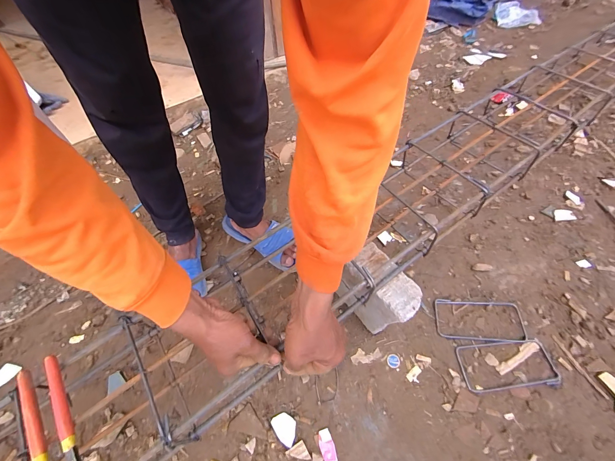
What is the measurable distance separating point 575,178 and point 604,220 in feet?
0.546

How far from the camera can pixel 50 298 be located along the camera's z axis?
712 mm

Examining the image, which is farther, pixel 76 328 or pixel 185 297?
pixel 76 328

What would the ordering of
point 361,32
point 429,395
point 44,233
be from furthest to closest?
1. point 429,395
2. point 44,233
3. point 361,32

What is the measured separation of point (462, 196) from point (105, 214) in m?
0.916

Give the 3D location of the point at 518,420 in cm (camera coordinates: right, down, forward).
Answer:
(41.8, 37.6, 54.1)

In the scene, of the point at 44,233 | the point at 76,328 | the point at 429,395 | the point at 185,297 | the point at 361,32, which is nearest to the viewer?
the point at 361,32

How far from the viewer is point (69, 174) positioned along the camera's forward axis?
0.230 metres

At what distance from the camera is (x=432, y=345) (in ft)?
2.049

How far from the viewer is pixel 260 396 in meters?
0.576

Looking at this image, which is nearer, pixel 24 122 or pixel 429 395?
pixel 24 122

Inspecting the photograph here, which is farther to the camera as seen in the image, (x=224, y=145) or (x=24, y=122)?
(x=224, y=145)

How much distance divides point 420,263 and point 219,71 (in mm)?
644

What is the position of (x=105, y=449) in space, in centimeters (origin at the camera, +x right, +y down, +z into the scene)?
(-38.8, 42.2, 52.7)

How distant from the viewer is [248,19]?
39.3 centimetres

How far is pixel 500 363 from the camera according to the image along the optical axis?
0.596 metres

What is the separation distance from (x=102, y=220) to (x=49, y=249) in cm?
4.2

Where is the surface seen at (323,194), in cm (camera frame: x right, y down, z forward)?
(1.5, -3.4, 25.5)

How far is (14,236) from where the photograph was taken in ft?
0.689

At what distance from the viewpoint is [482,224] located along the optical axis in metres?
0.813

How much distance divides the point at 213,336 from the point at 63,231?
0.581 ft

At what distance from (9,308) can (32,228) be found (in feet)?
2.525

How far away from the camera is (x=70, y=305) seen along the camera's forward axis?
69.1cm
